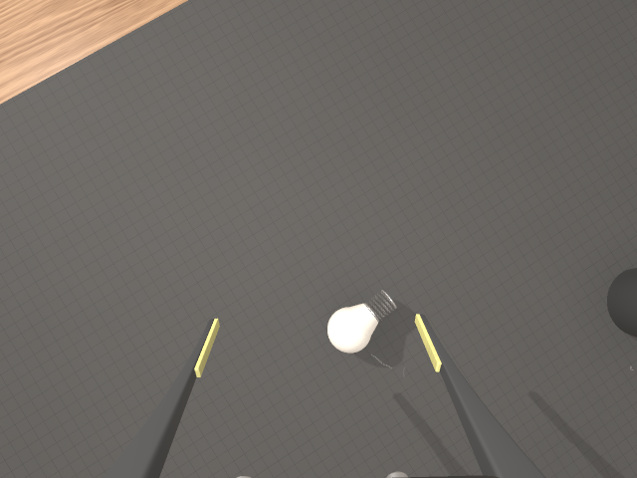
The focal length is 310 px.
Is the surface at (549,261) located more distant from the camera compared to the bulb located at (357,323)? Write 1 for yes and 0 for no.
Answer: 1
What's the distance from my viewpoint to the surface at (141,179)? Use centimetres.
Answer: Maybe 23.6 centimetres.
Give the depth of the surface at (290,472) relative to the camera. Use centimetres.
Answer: 23.1 centimetres.
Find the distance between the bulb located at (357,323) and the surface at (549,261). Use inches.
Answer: The distance is about 6.5 inches.
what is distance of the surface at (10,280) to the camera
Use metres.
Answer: Somewhere near 0.229 metres.
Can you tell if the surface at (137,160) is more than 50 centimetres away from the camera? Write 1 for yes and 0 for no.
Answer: 0
